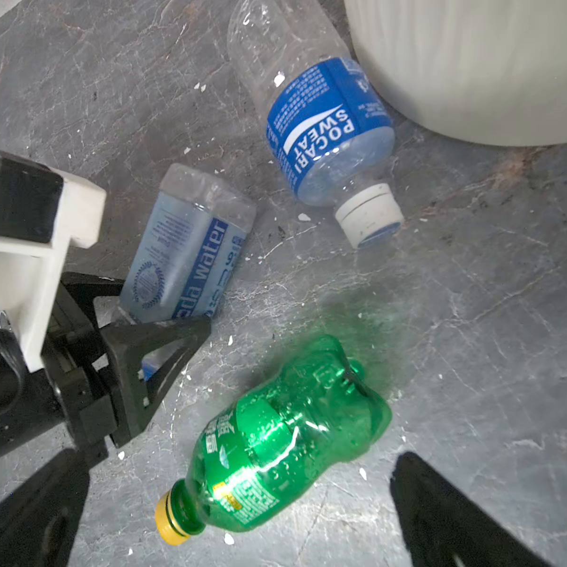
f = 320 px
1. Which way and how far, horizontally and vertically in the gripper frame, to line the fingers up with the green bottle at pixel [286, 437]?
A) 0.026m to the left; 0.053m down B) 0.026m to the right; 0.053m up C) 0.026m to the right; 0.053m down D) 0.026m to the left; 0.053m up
C)
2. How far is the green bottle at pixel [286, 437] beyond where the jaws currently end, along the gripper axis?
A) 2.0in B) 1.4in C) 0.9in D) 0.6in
A)
